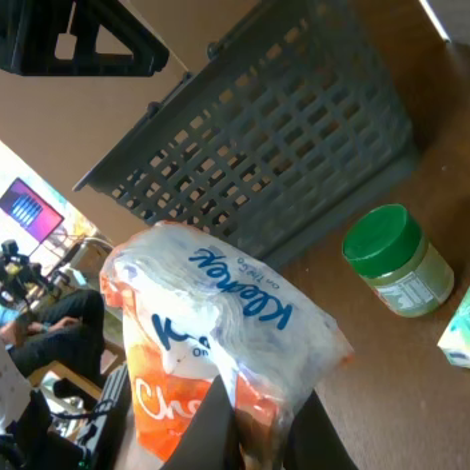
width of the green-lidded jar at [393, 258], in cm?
5.9 centimetres.
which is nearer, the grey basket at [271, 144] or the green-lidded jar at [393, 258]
The green-lidded jar.
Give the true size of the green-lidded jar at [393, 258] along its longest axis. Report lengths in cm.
10.0 centimetres.
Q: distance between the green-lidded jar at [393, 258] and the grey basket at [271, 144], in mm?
252 millimetres.
